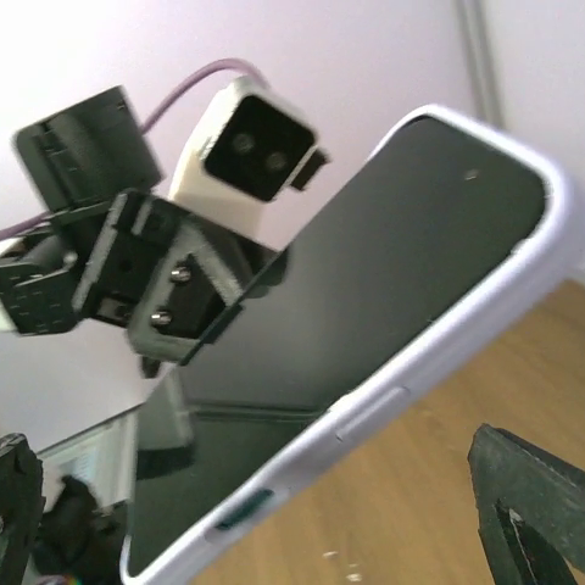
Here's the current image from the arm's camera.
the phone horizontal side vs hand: Right.
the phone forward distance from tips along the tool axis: 21 millimetres.
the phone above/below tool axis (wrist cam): Up: 42 millimetres.
